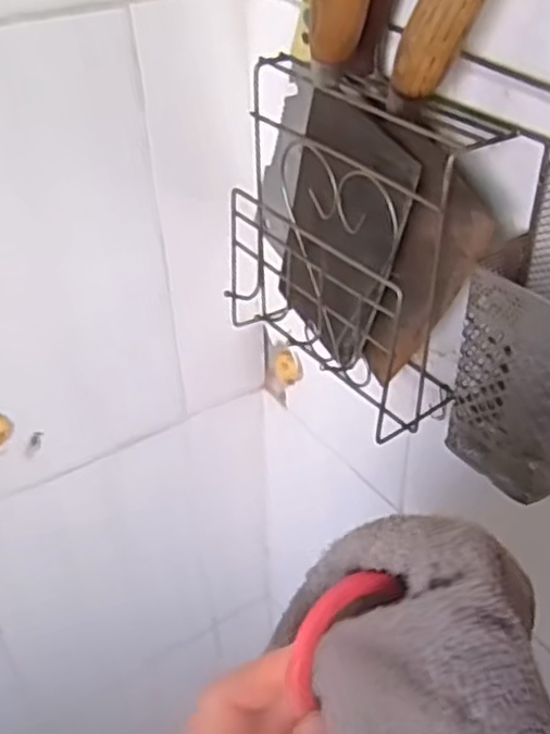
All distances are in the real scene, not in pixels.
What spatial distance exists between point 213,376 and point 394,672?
1.958 feet

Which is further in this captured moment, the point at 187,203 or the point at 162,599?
the point at 162,599

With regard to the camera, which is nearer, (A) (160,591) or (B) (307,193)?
(B) (307,193)

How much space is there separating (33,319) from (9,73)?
0.20m

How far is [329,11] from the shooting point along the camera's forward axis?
450 mm

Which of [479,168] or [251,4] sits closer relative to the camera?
[479,168]

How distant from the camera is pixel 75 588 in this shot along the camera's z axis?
2.947ft

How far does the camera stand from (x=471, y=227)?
0.43 metres

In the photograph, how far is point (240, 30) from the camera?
2.078ft

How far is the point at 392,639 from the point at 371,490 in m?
0.50

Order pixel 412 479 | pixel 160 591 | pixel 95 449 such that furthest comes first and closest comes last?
pixel 160 591
pixel 95 449
pixel 412 479

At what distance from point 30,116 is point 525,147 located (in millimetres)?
362

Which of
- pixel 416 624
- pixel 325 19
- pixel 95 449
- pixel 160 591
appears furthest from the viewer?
pixel 160 591

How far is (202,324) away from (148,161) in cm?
18.1

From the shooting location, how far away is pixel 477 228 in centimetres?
43.0

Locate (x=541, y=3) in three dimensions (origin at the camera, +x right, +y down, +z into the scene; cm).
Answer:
(13.9, -18.6, 39.9)

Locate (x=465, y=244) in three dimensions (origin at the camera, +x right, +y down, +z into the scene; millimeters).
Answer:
(112, -70, 442)

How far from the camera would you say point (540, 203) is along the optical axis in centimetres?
44.1

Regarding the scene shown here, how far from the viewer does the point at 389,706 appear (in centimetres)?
25.5

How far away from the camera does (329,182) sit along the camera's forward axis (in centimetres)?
51.4

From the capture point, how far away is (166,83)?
2.054 ft

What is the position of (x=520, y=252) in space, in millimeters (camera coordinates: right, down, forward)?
(151, -69, 462)

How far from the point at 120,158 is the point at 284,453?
1.349 feet
